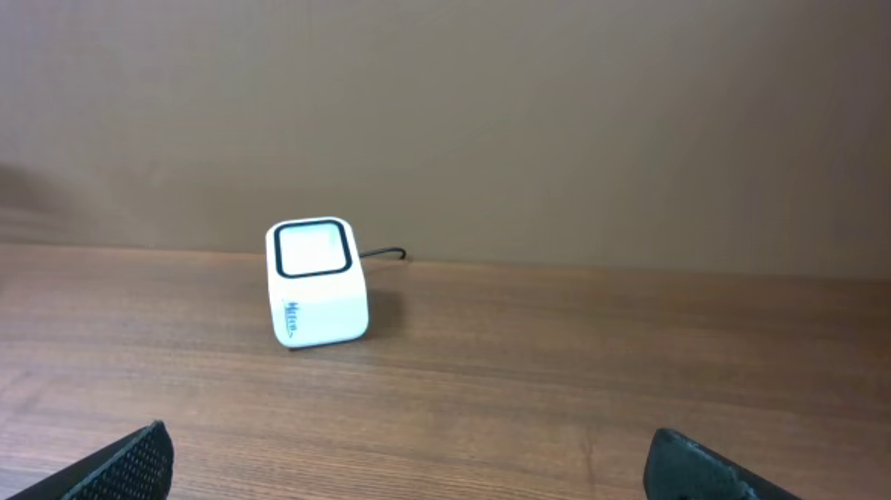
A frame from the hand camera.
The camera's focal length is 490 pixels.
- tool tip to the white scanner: 38 cm
